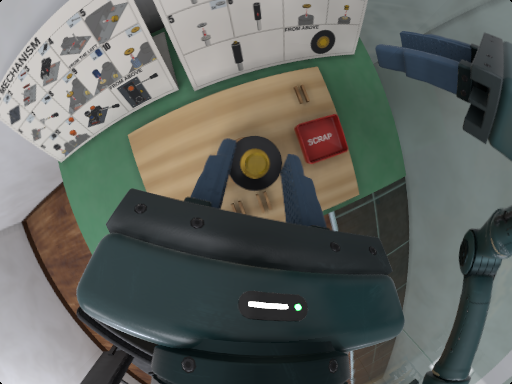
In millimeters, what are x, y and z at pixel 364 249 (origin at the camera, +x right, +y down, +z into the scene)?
(45, 24, 69)

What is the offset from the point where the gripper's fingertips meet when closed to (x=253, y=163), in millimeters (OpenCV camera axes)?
(-5, 5, 0)

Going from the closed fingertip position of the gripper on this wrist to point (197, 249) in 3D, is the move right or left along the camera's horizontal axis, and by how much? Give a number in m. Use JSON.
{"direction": "left", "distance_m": 0.020}

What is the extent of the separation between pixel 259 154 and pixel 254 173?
0.016 meters

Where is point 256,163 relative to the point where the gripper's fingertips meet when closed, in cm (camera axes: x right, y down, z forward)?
(-0.2, 0.5, 0.0)

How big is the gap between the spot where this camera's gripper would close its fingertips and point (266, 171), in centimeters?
2.1

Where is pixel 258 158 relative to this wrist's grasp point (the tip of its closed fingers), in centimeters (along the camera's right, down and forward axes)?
(-0.1, 0.1, 0.0)

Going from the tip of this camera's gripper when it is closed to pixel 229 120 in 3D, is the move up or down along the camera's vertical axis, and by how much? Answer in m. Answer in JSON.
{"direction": "up", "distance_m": 0.117}

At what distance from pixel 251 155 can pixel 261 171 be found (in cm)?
1.5

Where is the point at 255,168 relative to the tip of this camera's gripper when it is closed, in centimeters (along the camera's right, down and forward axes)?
(-0.3, 0.9, 0.1)

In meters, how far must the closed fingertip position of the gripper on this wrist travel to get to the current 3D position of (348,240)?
0.099

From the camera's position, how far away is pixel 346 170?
0.405m

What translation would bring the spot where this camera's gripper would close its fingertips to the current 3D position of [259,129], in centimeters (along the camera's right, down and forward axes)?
(0.4, -9.9, 22.6)

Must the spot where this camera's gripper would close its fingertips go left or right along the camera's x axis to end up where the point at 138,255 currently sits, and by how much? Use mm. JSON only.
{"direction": "left", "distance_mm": 35}

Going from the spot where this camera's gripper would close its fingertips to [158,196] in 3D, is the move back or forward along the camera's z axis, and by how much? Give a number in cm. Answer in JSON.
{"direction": "back", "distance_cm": 8.7}

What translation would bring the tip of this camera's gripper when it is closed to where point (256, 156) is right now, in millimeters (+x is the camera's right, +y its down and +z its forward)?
(-2, 0, -1)

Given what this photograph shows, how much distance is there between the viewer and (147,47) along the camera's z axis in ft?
0.779

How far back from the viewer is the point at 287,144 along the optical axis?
0.385 metres

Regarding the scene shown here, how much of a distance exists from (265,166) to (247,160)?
0.015 metres

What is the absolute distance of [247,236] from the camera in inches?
2.40
